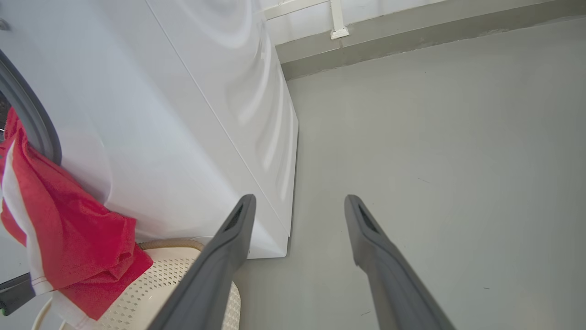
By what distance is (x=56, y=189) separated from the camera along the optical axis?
256mm

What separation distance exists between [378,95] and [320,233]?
458 millimetres

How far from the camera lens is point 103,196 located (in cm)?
29.7

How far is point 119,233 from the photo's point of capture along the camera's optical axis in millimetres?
297

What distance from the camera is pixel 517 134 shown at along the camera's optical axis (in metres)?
0.44

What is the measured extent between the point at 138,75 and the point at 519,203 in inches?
21.50

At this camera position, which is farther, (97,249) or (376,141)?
(376,141)

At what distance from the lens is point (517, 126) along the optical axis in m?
0.45

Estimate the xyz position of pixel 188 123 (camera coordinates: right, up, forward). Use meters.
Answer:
(-0.095, 0.037, 0.205)

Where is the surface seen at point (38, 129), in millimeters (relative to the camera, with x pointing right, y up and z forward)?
(-268, 37, 225)

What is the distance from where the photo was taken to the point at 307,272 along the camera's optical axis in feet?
1.29

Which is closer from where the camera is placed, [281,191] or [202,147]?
[202,147]

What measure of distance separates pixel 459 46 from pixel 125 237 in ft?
3.26

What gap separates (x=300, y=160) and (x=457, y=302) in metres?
0.41

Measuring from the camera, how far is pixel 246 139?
1.039ft

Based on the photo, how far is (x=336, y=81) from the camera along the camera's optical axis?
79.0 cm

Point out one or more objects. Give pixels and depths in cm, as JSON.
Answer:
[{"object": "clothes", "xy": [68, 229], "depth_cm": 26.4}]

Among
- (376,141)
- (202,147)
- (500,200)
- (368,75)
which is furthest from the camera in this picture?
(368,75)
